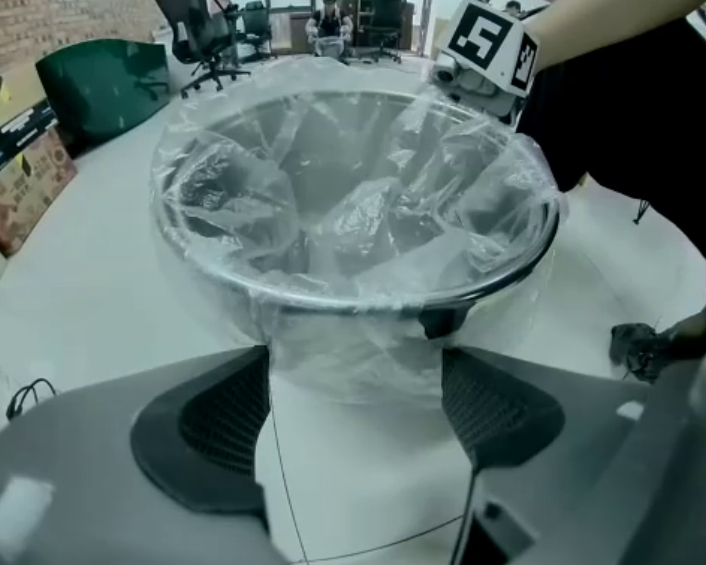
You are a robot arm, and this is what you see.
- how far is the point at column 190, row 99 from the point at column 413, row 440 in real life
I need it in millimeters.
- 2342 mm.
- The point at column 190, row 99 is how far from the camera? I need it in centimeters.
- 120.0 cm.
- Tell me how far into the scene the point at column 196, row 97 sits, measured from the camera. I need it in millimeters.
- 1204 mm.
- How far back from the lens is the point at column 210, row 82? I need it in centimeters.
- 143.9 cm.
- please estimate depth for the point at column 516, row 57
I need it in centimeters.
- 10.5 cm.
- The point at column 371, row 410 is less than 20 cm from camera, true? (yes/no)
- No.
